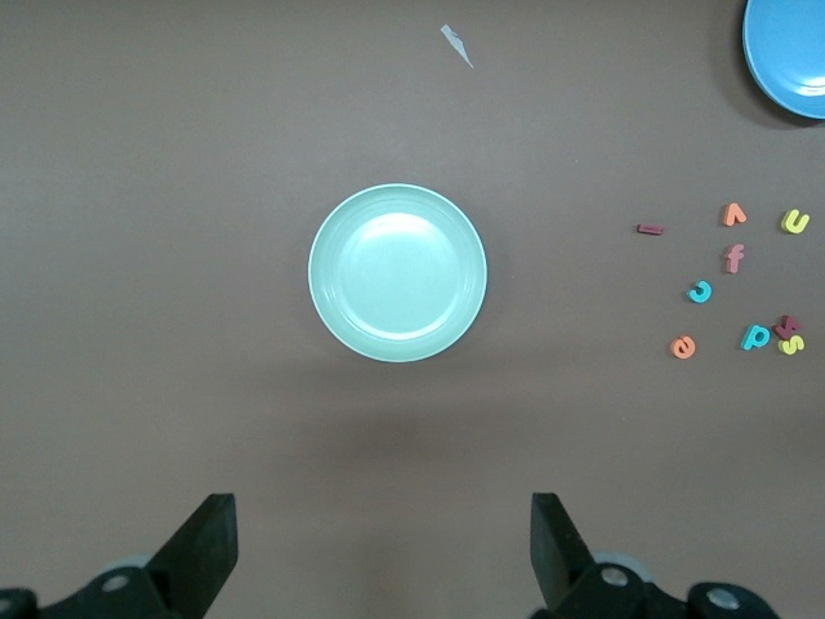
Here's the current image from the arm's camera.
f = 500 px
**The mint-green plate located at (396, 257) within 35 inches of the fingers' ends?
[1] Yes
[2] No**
[1]

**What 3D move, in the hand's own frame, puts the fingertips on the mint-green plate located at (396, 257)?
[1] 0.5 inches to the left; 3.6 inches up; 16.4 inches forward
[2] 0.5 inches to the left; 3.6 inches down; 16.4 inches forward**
[1]

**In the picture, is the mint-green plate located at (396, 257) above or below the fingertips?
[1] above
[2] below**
[1]

